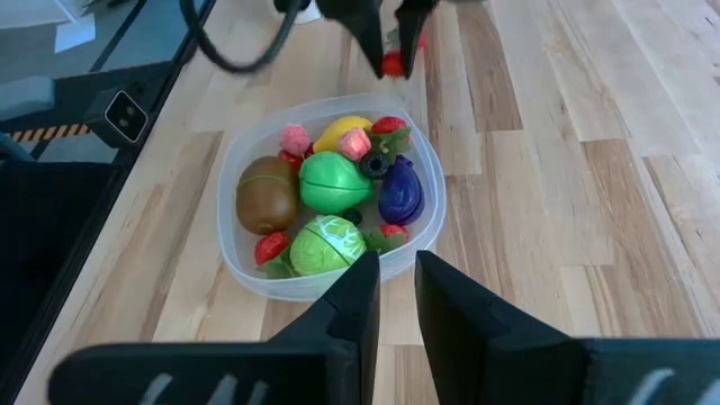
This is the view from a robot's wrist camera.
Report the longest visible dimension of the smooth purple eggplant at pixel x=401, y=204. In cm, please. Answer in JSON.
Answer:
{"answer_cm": 5.5}
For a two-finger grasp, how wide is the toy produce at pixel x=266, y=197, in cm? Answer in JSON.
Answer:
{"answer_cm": 4.8}
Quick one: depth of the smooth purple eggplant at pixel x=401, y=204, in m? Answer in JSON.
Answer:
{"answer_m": 0.278}
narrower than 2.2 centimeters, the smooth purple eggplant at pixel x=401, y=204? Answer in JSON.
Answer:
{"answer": false}
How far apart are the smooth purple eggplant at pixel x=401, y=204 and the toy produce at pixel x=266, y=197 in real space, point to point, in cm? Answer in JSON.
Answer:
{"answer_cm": 10.5}
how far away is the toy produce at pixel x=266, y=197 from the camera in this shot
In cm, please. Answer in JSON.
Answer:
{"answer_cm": 28.7}
